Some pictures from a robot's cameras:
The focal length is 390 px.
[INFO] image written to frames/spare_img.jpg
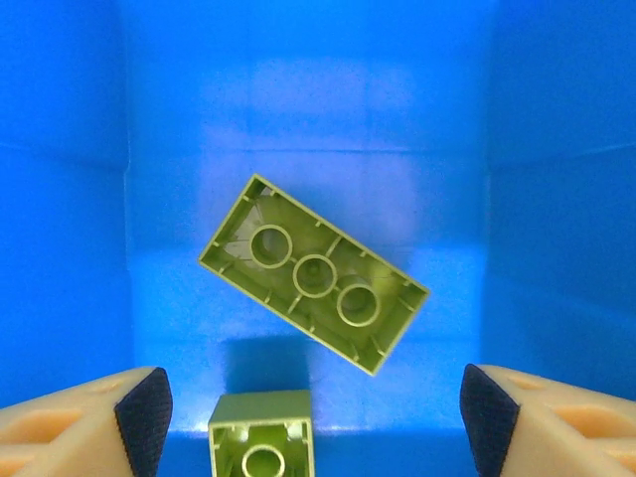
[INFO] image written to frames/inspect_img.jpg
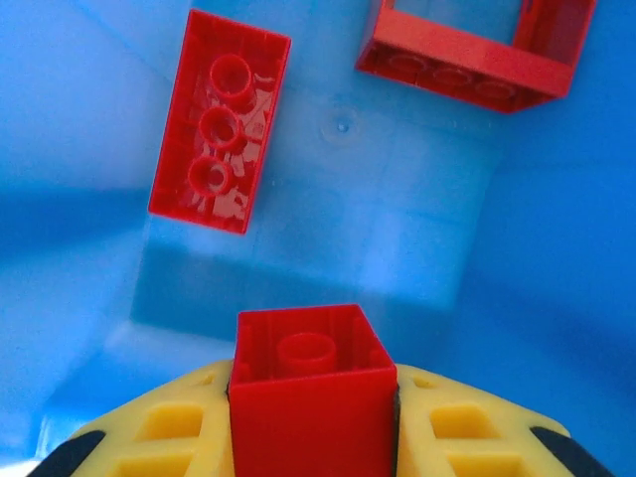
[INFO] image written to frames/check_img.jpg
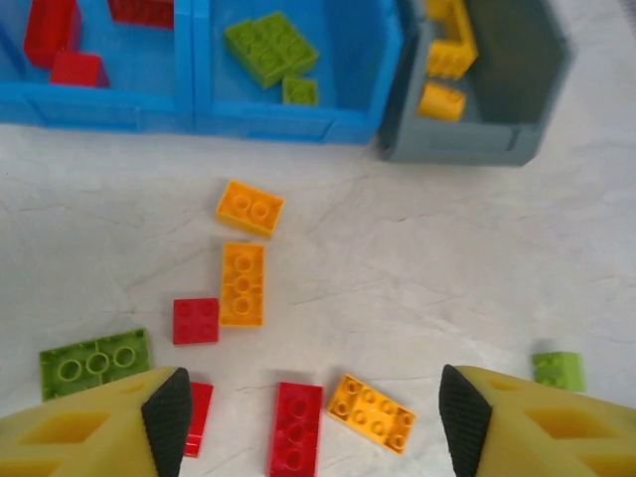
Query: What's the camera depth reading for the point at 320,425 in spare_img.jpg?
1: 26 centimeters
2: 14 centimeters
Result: 2: 14 centimeters
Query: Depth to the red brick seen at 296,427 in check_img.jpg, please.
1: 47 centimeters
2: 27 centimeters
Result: 2: 27 centimeters
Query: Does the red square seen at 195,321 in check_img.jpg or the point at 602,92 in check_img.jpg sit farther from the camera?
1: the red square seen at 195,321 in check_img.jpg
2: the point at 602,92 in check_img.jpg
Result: 2: the point at 602,92 in check_img.jpg
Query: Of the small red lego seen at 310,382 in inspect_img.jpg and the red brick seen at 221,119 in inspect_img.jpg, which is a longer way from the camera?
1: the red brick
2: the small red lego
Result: 1: the red brick
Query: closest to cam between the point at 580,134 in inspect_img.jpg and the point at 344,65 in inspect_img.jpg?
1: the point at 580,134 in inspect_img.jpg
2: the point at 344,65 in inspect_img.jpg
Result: 1: the point at 580,134 in inspect_img.jpg
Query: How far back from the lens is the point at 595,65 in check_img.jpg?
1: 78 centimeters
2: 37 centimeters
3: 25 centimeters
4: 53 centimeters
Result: 4: 53 centimeters
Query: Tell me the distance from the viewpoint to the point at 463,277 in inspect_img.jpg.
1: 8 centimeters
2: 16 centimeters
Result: 2: 16 centimeters
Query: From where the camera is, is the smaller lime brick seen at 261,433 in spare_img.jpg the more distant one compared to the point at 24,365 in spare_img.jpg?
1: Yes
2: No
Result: 1: Yes
